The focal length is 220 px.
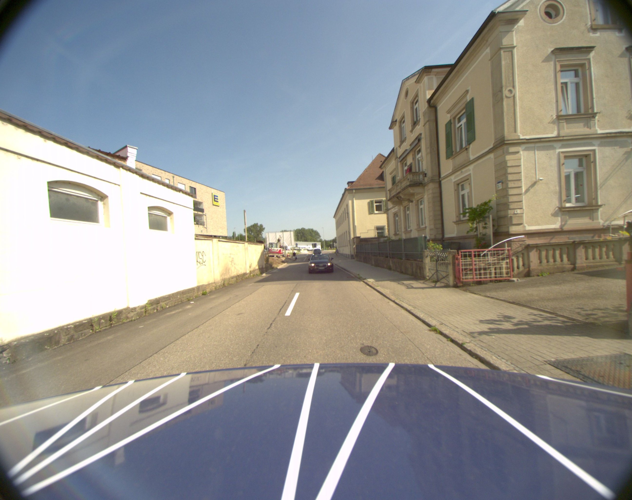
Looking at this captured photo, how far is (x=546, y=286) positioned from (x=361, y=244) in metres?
20.6

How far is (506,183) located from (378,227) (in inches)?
814

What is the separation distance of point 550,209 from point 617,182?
111 inches

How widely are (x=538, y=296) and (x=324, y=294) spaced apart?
599 centimetres

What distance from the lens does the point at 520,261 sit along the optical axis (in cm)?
712

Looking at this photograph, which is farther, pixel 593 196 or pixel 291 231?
pixel 291 231

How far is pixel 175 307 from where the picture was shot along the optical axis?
7.45 meters

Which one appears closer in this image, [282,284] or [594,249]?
[594,249]

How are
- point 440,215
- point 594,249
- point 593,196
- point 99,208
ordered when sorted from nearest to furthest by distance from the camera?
1. point 99,208
2. point 594,249
3. point 593,196
4. point 440,215

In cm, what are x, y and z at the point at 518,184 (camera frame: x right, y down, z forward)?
(798, -267, 879)

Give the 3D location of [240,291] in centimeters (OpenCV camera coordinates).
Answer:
(-358, 183, 1035)

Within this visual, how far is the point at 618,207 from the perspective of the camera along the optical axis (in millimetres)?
8837

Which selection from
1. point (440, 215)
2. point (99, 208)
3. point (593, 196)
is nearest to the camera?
point (99, 208)

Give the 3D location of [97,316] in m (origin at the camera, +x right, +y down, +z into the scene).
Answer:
(-4.90, 1.42, 4.96)

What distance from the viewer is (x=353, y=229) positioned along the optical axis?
2941 cm

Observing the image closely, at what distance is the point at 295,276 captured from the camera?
50.2 feet

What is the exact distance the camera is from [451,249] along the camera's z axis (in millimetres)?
11986

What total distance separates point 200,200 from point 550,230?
190 ft

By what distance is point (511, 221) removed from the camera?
8845mm

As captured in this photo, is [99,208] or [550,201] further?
[550,201]

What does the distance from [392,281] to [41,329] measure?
1029 cm

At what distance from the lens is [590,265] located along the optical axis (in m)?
7.08

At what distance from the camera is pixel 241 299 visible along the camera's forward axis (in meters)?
8.64
